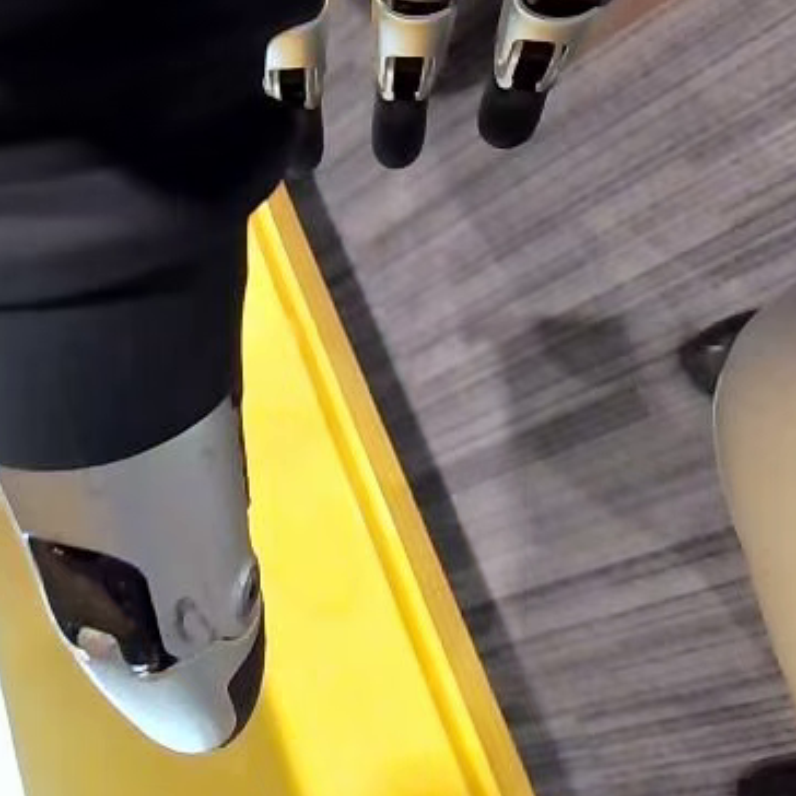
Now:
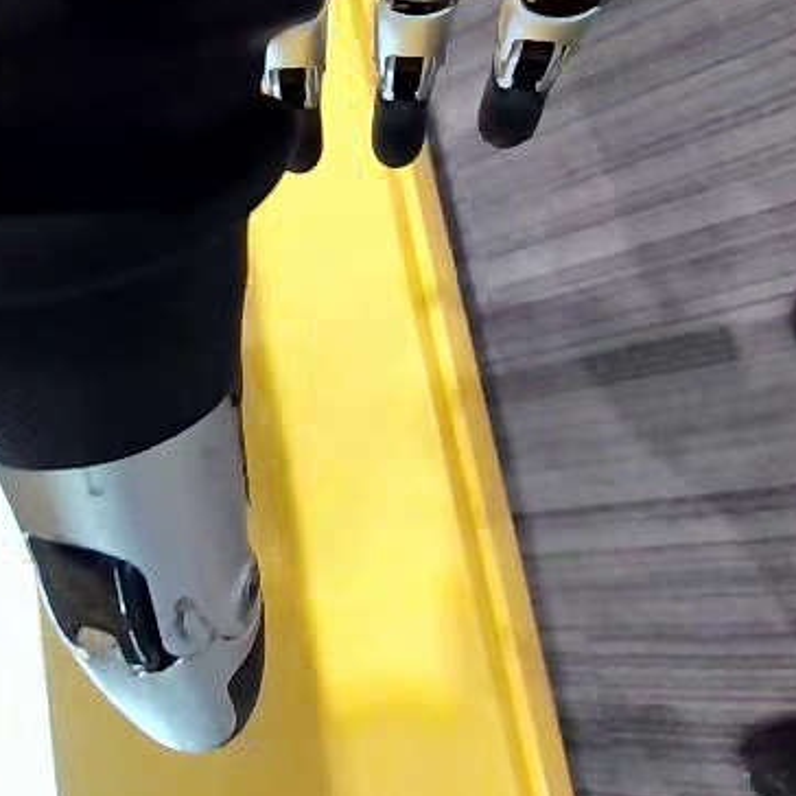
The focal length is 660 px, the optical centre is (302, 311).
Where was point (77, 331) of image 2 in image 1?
on the gripper
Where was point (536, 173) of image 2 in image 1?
[436, 270]
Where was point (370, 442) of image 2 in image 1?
[312, 575]
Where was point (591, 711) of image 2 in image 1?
out of view
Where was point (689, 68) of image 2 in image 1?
[545, 159]
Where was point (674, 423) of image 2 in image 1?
[609, 486]
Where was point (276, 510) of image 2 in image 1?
hidden
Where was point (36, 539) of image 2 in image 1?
on the gripper
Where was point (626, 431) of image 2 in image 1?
[568, 502]
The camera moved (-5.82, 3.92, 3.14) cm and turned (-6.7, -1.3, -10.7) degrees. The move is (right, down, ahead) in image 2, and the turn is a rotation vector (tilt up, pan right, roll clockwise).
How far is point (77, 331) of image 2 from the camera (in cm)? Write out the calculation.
Same point in image 1: it moves with the camera, so can't triangulate
Depth by eye: about 5.0 cm
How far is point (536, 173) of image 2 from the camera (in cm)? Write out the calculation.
Same point in image 1: (436, 270)
Lens distortion: small
Without the rotation = (436, 270) rotated by (6.7, 1.3, 10.7) degrees = (466, 219)
Disparity in x = 466 - 536 = -70 px
Pixels from centre = 466 - 302 = 164 px
Depth = (focal length * move right - pixels from centre * move ahead) / disparity = (660 * (-5.82) - 164 * 3.14) / (-70) = (-3841.2 - 514.96) / (-70) = -4356.16 / (-70) = 62.2 cm
